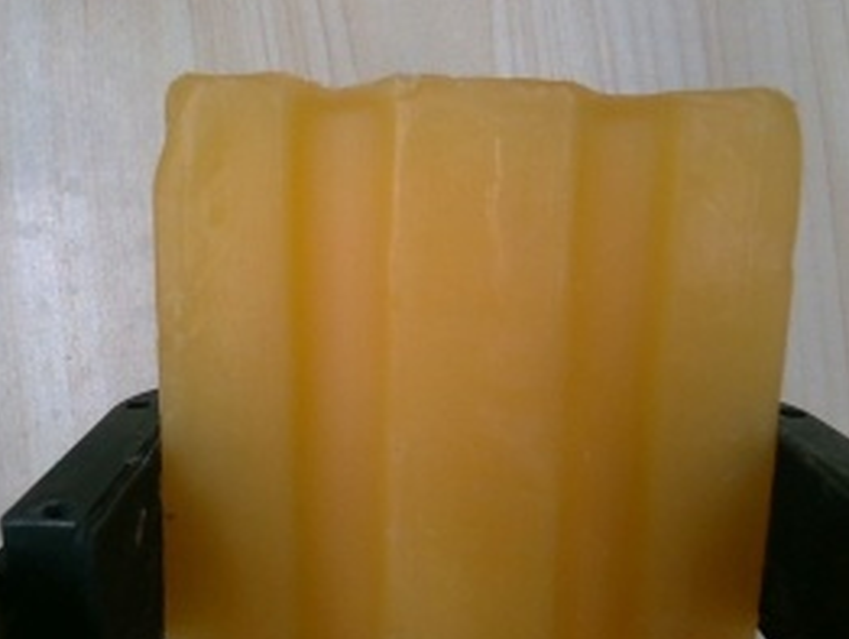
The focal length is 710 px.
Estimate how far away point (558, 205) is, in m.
0.072
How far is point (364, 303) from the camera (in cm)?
7.3
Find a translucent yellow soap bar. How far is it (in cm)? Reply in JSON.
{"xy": [474, 407], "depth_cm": 7.3}
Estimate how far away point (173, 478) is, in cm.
7.8
